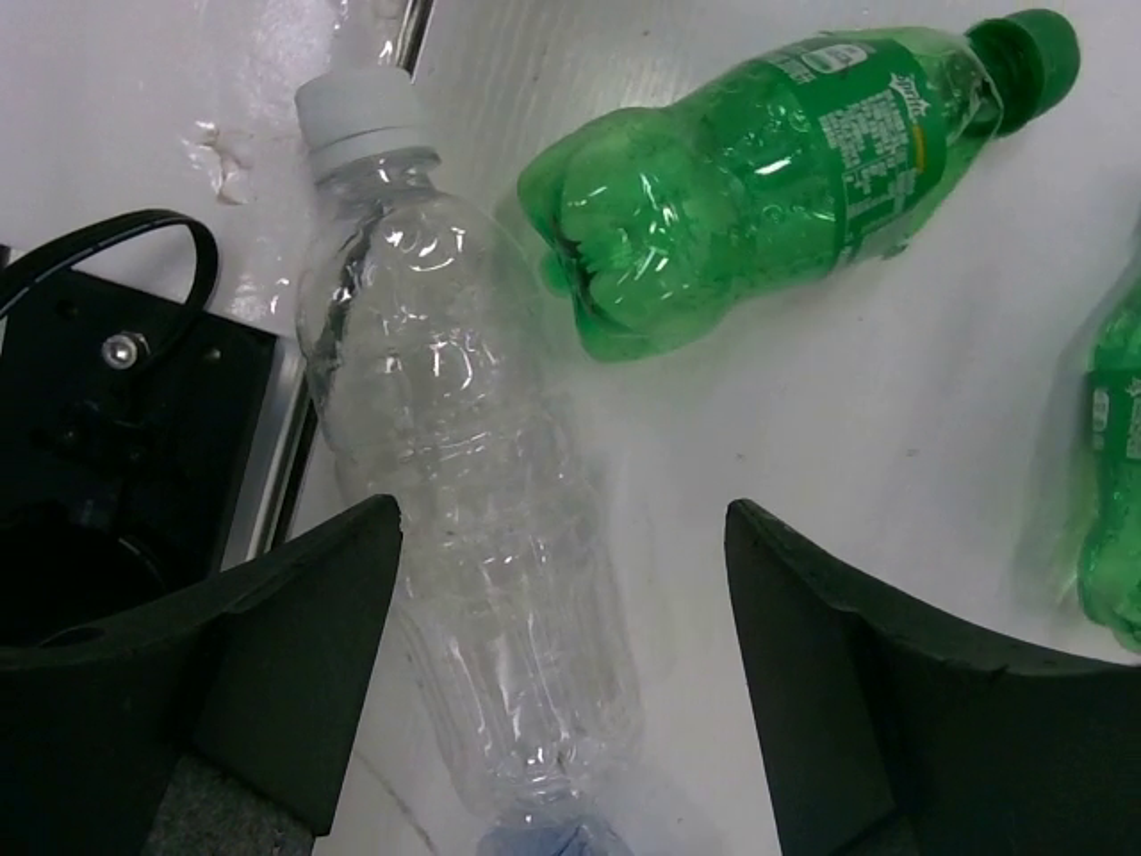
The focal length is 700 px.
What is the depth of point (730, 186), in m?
0.165
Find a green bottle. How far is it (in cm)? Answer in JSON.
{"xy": [803, 164], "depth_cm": 16.3}
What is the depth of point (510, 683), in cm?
22.0
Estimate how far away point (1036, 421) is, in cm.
24.5
